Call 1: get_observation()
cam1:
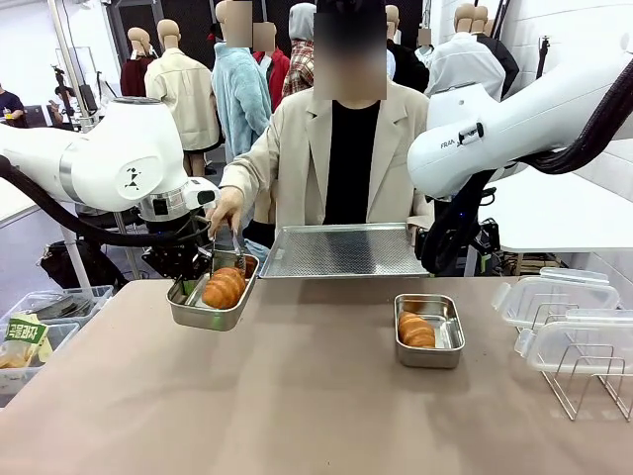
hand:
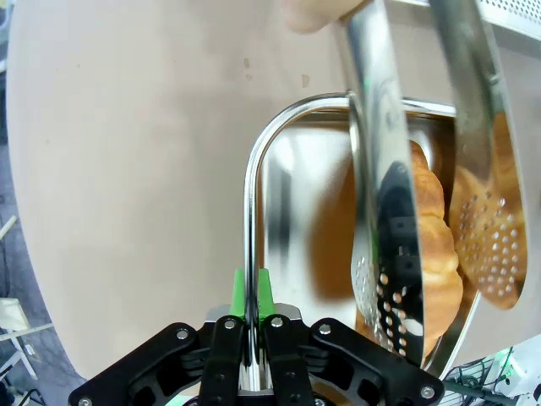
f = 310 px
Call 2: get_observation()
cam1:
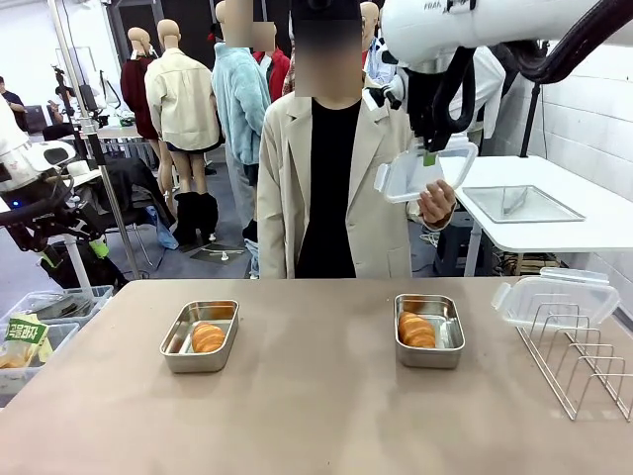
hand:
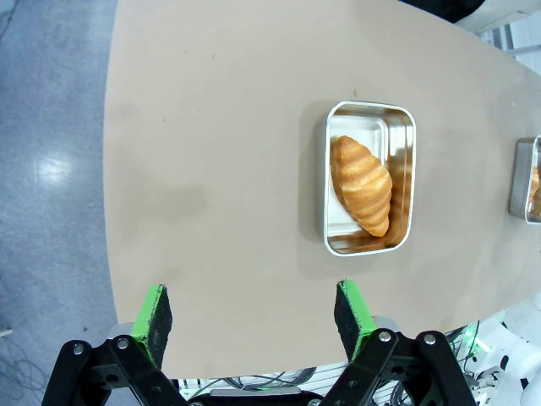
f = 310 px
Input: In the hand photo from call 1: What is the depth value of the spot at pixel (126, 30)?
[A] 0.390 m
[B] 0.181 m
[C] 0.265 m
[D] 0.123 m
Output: C
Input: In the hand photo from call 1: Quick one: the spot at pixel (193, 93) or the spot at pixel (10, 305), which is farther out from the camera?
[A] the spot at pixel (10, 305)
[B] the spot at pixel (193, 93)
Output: A
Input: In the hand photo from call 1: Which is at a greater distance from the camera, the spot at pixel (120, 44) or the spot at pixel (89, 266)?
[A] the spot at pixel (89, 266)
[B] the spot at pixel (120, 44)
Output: A
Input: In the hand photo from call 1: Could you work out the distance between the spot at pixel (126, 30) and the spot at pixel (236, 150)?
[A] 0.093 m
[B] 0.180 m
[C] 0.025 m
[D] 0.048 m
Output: B
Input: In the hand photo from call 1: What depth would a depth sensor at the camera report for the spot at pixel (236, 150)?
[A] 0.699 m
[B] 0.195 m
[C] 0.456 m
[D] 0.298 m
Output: D
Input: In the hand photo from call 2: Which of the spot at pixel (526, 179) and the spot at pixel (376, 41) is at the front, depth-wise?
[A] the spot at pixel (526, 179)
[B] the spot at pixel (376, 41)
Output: B
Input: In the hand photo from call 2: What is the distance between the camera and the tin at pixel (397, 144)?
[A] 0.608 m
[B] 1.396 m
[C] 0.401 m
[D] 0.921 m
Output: C
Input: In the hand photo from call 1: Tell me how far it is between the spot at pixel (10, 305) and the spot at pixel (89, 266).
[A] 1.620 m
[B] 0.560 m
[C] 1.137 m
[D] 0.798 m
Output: A
